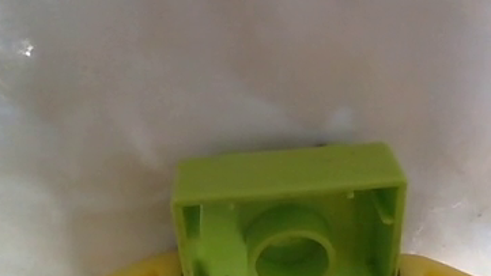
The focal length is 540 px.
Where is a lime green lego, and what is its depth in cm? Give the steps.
Pixel: (290, 234)
Endpoints: (184, 275), (395, 275)
Span in pixels = 395 - 184 = 211 px
Physical span ≈ 3.1 cm
Distance = focal length * physical span / span in pixels = 540 * 3.1 / 211 = 7.9 cm
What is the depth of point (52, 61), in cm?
7.3
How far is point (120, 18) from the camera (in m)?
0.07
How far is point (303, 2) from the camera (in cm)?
7.5
